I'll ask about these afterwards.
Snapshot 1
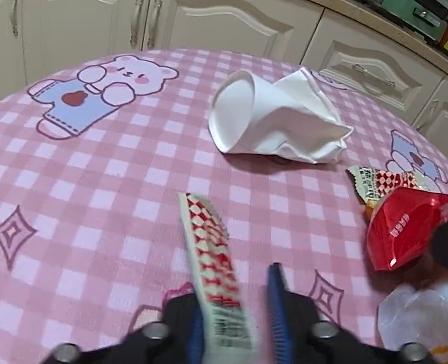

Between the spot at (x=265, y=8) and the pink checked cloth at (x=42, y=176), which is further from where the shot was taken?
spot at (x=265, y=8)

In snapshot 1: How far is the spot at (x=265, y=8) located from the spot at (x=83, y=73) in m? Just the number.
0.540

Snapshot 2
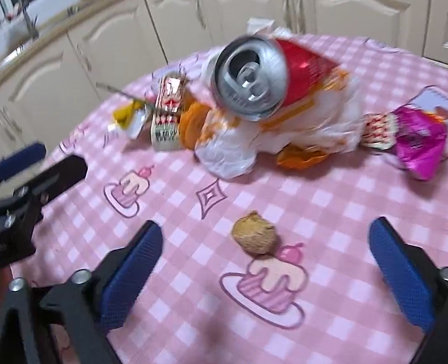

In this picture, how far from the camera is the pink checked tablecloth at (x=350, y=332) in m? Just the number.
0.114

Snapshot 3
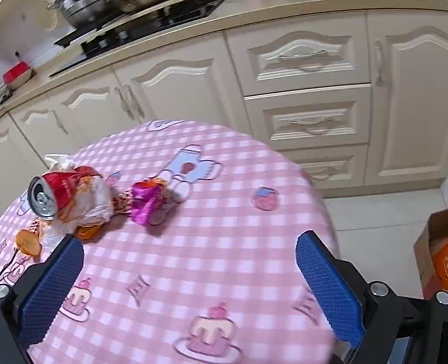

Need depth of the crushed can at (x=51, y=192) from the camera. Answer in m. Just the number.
0.250

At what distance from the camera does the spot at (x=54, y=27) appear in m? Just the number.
1.177

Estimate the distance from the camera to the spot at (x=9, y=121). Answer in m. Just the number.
1.059

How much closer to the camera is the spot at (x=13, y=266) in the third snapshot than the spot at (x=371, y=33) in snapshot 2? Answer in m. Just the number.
0.263

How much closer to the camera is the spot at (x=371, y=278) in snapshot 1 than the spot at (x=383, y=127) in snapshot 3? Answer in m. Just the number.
0.609

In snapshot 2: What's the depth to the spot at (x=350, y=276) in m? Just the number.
0.133

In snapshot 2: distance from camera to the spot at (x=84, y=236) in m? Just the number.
0.204

